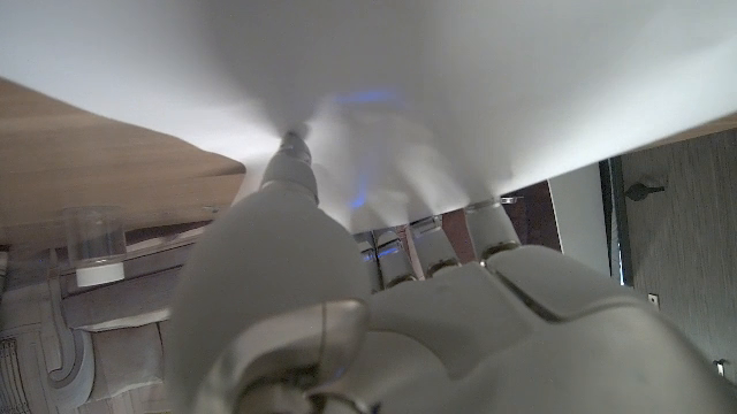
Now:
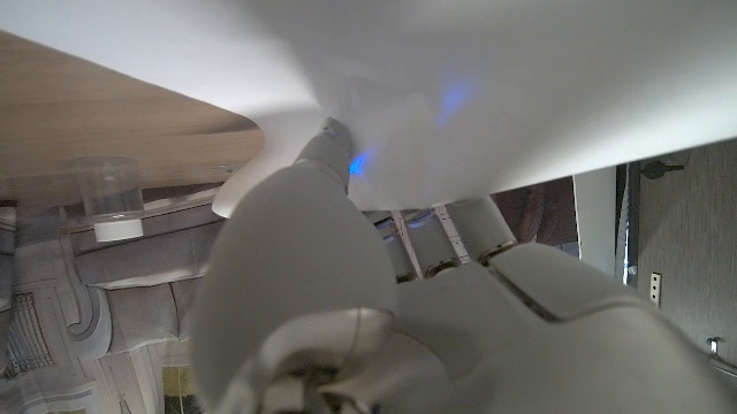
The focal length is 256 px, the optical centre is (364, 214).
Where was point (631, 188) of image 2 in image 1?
[618, 210]
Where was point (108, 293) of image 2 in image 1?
[93, 336]
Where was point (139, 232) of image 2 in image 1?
[121, 275]
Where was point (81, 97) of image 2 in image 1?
[64, 164]
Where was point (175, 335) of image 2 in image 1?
[160, 377]
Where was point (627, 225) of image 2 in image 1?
[618, 247]
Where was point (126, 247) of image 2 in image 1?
[113, 288]
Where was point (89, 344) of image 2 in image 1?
[69, 391]
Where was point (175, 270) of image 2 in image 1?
[163, 309]
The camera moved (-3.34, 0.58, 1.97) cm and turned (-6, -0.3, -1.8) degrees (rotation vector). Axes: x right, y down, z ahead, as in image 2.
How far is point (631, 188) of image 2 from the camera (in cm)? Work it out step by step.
Match in image 1: (618, 210)
Lens distortion: small
Corrected for the turn = (618, 210) rotated by (6, 0.3, 1.8) degrees = (623, 191)
Parallax in x = 623 − 631 = -8 px, too small to triangulate
Depth by eye ≈ 151.4 cm
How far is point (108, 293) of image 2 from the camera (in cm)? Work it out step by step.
Match in image 1: (93, 336)
Lens distortion: small, but non-square pixels can throw off triangulation
Depth by eye ≈ 68.3 cm
